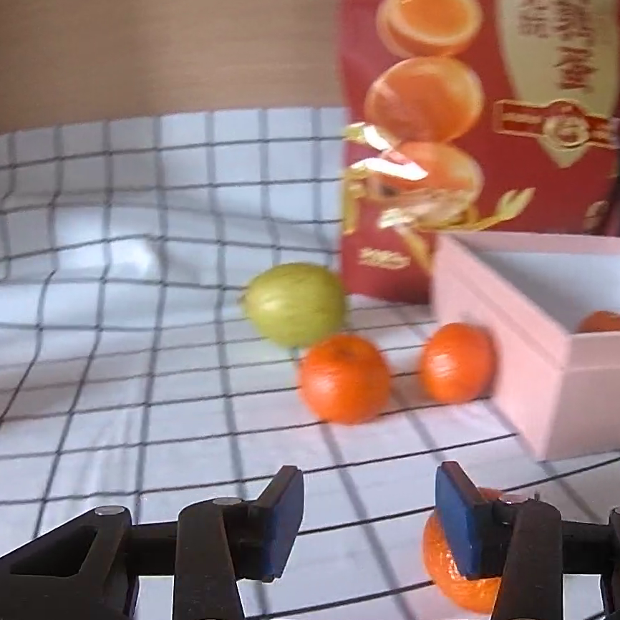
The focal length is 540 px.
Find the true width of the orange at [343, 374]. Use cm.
4.6 cm
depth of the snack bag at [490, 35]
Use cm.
35.8 cm
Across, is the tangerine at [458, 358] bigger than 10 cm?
no
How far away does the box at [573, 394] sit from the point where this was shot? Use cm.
23.3 cm
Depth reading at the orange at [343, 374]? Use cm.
26.0 cm
